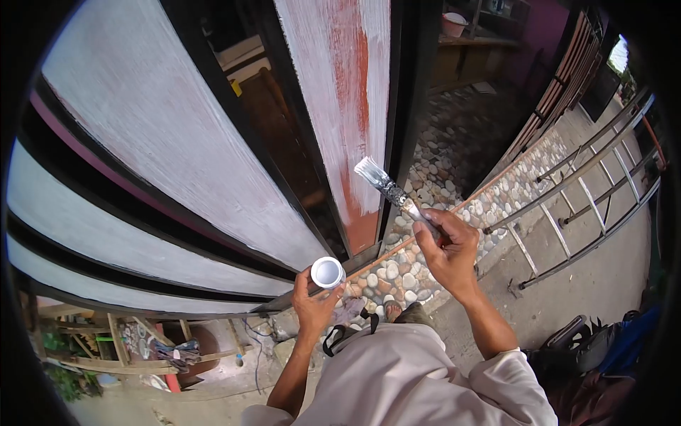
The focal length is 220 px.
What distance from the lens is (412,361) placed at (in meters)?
0.296

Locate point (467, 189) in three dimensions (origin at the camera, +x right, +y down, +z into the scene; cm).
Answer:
(89.7, -20.6, 137.4)

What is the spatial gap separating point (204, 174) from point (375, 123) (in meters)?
0.209

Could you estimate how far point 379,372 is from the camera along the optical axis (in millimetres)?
280

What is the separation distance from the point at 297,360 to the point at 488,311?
1.108 feet

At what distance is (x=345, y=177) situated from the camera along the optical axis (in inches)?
13.13

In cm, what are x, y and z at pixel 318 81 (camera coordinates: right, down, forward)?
(-2.1, -12.3, 16.8)

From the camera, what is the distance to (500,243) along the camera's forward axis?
1296mm

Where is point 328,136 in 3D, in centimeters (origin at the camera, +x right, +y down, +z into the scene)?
(-1.5, -9.4, 23.9)

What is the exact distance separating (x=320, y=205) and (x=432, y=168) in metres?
1.269

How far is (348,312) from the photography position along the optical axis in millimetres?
1223

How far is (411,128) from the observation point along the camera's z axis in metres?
0.313

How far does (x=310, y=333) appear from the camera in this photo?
357 millimetres

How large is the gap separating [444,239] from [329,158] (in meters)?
0.184

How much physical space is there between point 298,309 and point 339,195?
21.9 cm

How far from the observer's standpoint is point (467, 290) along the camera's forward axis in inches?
9.48

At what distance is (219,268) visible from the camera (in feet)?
1.210
